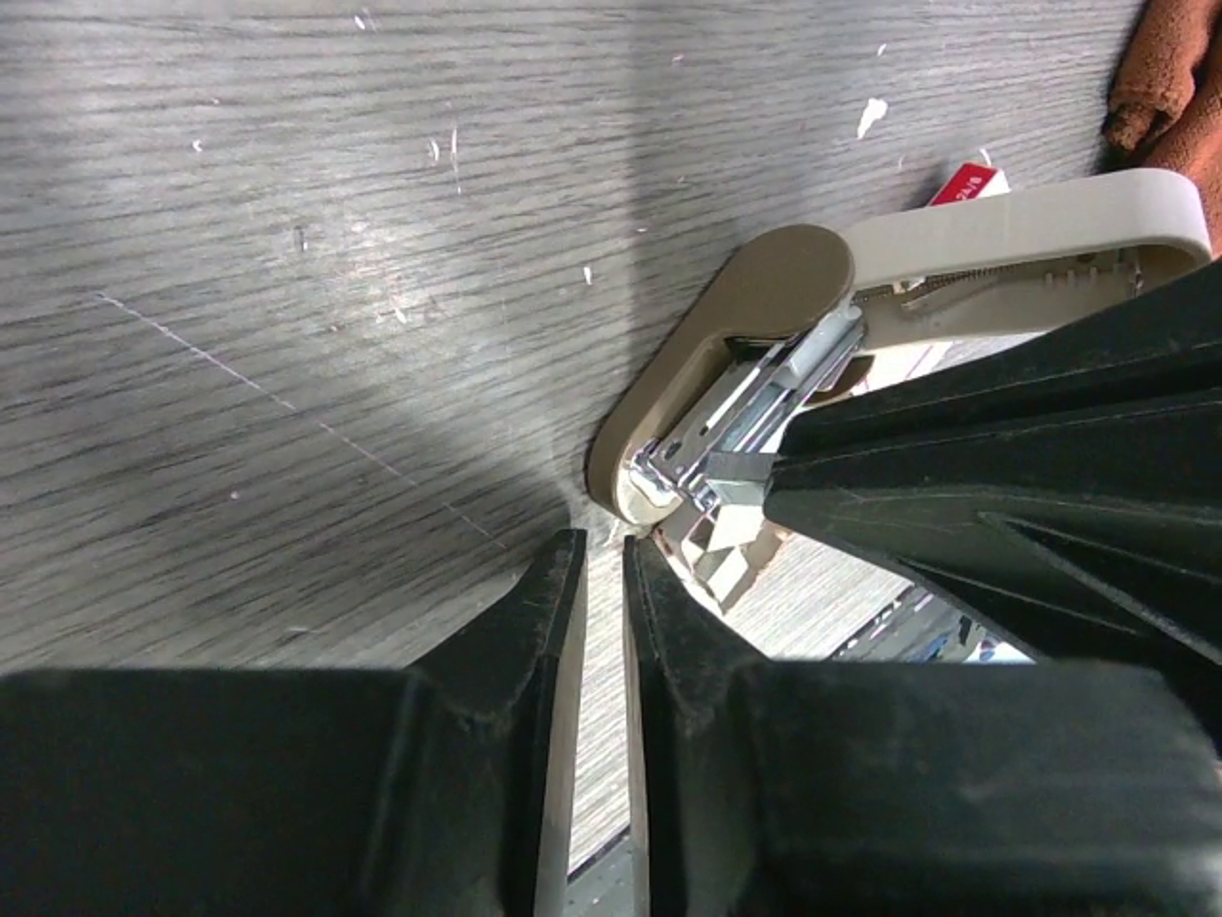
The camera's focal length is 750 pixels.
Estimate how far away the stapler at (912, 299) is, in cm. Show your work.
True size ~ 9.8 cm
Endpoints: (615, 513), (1078, 180)
Size in pixels = sqrt((1078 - 615)**2 + (513 - 180)**2) = 570 px
Depth = focal length * true size / size in pixels = 750 * 9.8 / 570 = 12.9 cm
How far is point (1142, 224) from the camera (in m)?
0.116
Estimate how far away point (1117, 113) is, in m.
0.250
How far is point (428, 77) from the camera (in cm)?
9.4
